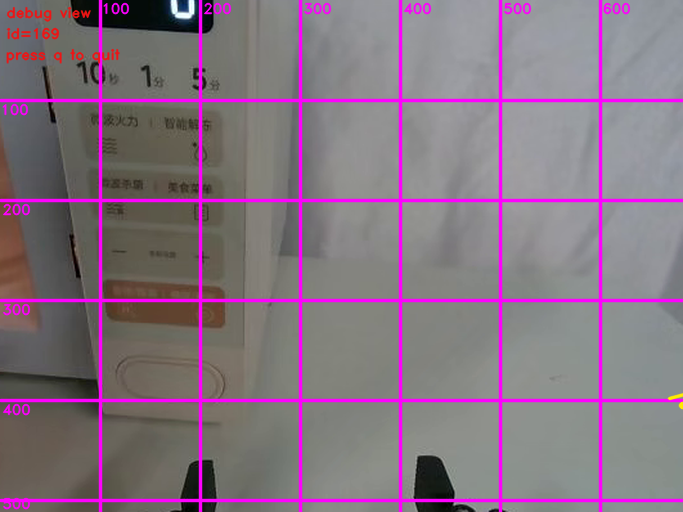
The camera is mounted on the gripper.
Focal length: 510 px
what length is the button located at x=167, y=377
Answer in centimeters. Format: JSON {"value_cm": 5.7}
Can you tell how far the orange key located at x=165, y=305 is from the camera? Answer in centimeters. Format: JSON {"value_cm": 24.2}
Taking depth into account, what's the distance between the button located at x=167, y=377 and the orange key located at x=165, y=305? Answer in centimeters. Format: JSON {"value_cm": 4.4}
